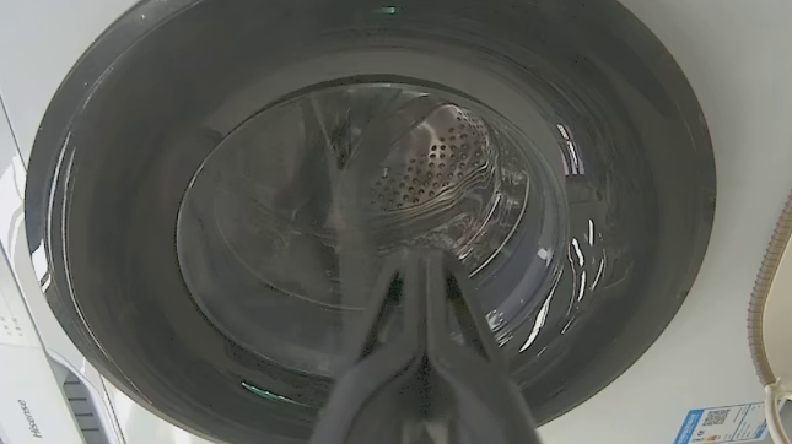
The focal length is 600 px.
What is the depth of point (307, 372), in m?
0.561
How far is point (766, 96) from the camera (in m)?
0.444
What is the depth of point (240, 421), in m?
0.541
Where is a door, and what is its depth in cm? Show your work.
Location: (113, 134)
Edge pixels: (39, 233), (706, 130)
Apparent size = √((706 - 39)² + (233 - 130)²) = 675 px
Physical size ≈ 44.7 cm
Distance from the camera = focal length × physical size / apparent size = 600 × 44.7 / 675 = 39.7 cm
